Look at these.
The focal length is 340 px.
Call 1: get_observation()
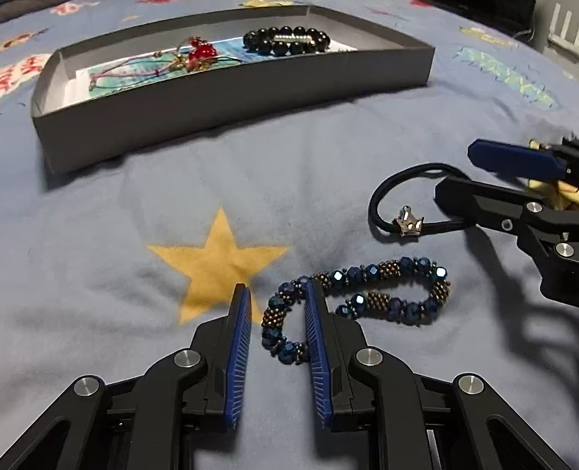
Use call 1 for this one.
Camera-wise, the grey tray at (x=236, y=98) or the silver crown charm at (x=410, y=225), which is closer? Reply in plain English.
When the grey tray at (x=236, y=98) and the silver crown charm at (x=410, y=225) are compared by distance to the camera, the closer is the silver crown charm.
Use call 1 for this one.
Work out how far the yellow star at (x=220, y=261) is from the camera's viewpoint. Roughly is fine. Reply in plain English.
The camera's distance to the yellow star at (x=220, y=261) comes out to 12cm.
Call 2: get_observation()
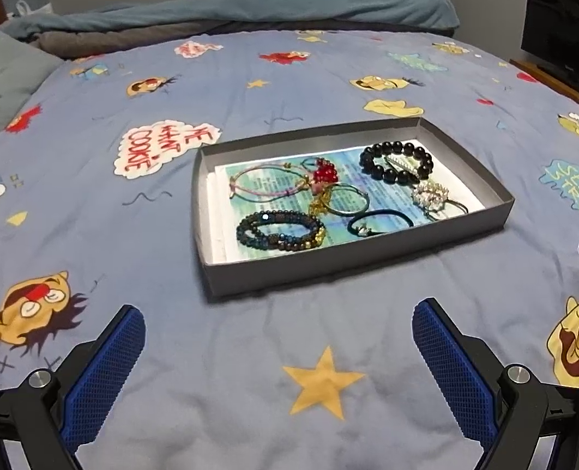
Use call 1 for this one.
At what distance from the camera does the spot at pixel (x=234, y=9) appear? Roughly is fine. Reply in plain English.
By my estimate, the spot at pixel (x=234, y=9) is 30cm from the camera.
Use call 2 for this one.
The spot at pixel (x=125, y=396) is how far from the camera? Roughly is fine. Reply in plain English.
The scene depth at the spot at pixel (x=125, y=396) is 19cm.
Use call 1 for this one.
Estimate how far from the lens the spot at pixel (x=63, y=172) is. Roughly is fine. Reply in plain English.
The distance between the lens and the spot at pixel (x=63, y=172) is 14cm.
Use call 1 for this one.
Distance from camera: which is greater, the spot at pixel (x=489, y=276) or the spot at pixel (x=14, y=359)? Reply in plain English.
Measured from the camera, the farther of the spot at pixel (x=489, y=276) and the spot at pixel (x=14, y=359) is the spot at pixel (x=489, y=276).
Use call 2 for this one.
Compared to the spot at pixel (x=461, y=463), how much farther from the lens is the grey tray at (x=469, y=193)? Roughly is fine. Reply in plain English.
The additional distance from the camera to the grey tray at (x=469, y=193), beyond the spot at pixel (x=461, y=463), is 18cm.
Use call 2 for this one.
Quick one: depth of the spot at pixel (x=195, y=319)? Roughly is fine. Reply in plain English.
The z-distance from the camera to the spot at pixel (x=195, y=319) is 24cm.
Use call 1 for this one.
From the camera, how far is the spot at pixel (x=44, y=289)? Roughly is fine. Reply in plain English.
The depth of the spot at pixel (x=44, y=289) is 10cm.
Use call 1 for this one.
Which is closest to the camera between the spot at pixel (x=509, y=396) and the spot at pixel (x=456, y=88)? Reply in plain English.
Out of the spot at pixel (x=509, y=396) and the spot at pixel (x=456, y=88), closest to the camera is the spot at pixel (x=509, y=396).
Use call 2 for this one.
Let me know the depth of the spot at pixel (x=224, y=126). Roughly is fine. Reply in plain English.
Along the camera's viewing axis, the spot at pixel (x=224, y=126) is 47cm out.
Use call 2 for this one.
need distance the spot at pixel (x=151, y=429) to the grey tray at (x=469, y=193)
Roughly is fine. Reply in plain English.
Measured in 3D, the distance from the spot at pixel (x=151, y=429) to the grey tray at (x=469, y=193) is 37cm.
